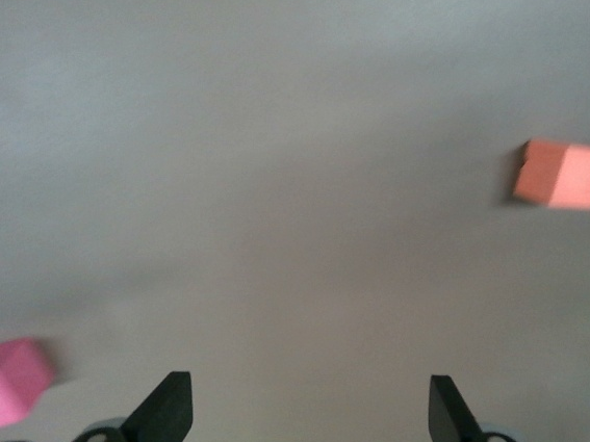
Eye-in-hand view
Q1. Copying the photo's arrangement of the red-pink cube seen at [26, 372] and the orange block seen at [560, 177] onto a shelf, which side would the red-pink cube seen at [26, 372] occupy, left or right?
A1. Left

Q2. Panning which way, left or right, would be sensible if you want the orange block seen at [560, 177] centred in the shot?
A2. Right

